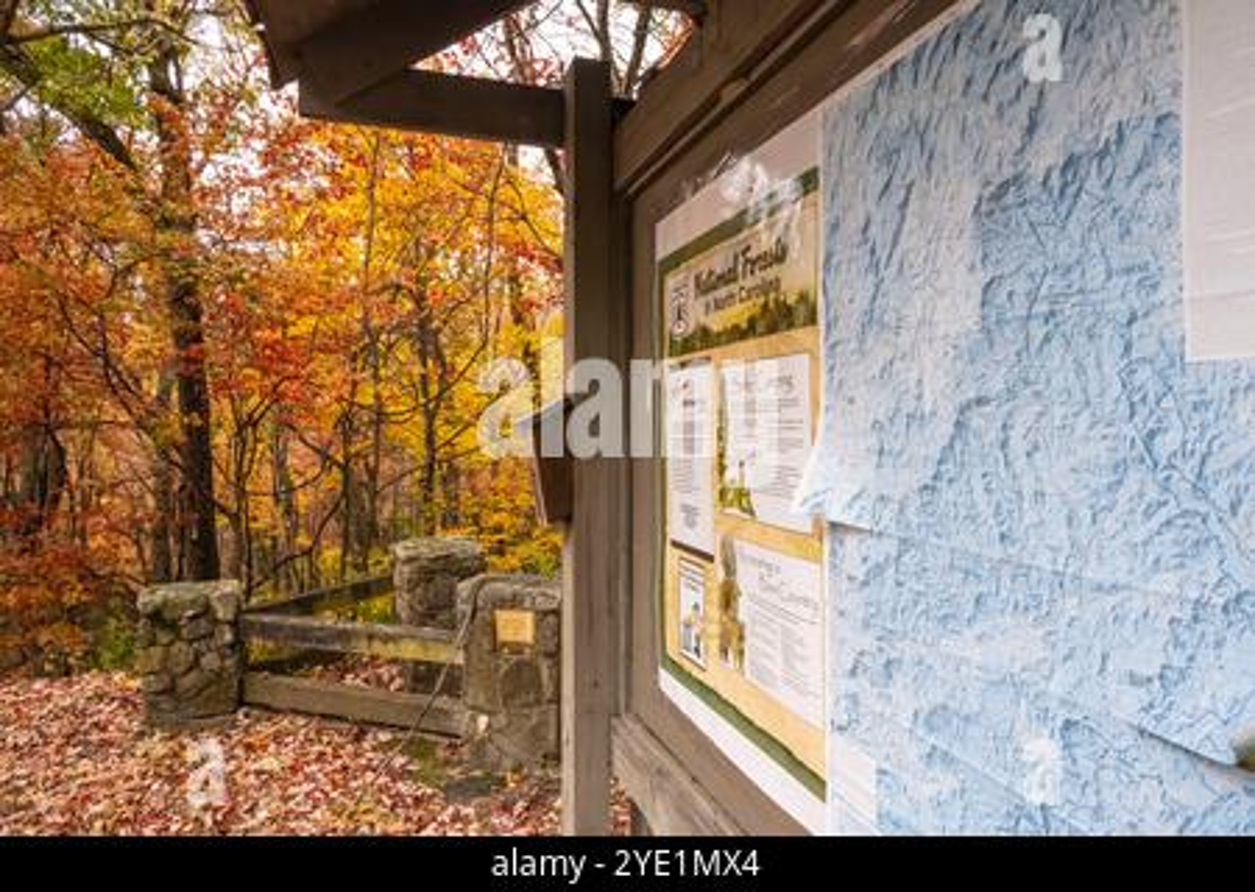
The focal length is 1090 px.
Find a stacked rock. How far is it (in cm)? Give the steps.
Location: (511, 670)
Opposite edges: (511, 578), (514, 767)
Size in the image = √((514 - 511)² + (767 - 578)²) = 189 px
True size ≈ 78.9 cm
Depth = focal length × true size / size in the image = 1090 × 78.9 / 189 = 455.0 cm
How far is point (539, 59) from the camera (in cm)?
537.9
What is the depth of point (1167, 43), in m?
1.31
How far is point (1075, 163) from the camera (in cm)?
137.7
